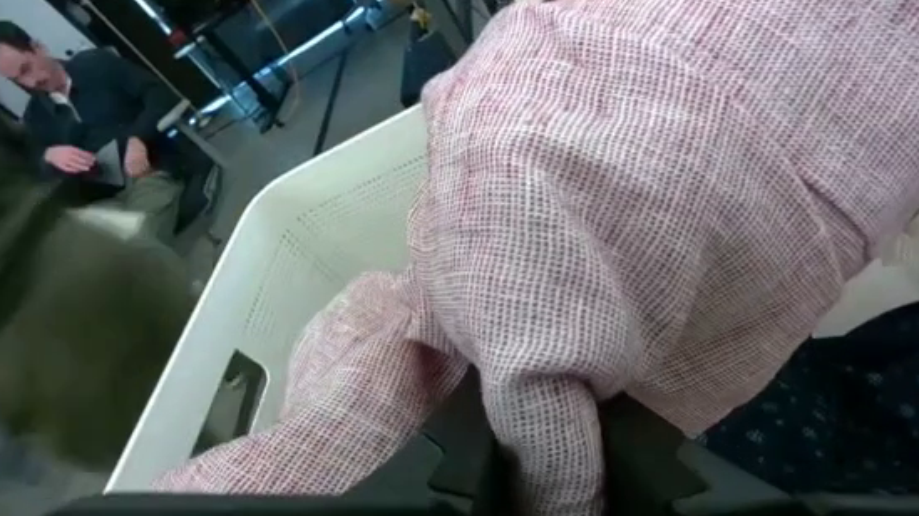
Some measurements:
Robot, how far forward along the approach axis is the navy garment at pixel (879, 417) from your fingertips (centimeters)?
about 8.3 centimeters
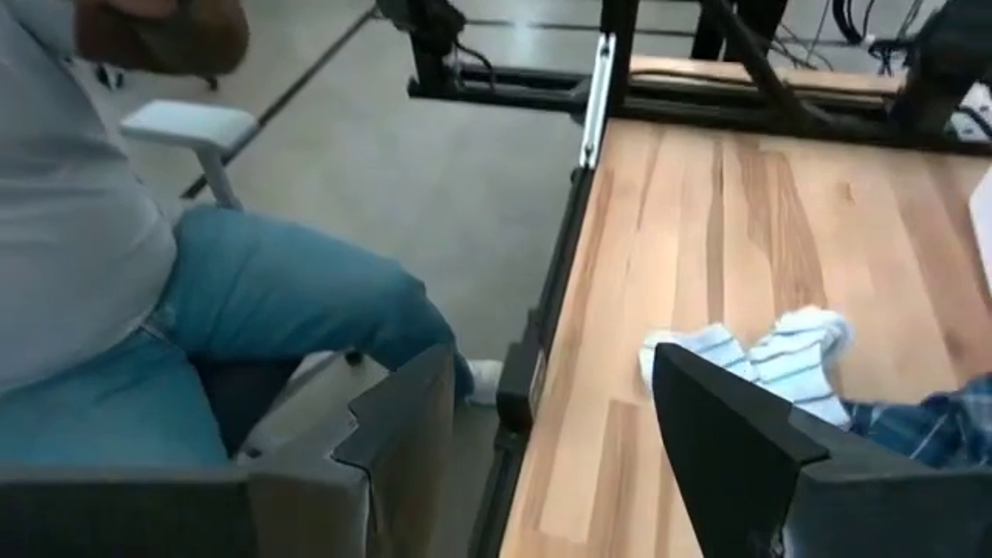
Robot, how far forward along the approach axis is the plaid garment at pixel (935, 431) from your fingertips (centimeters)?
about 15.7 centimeters
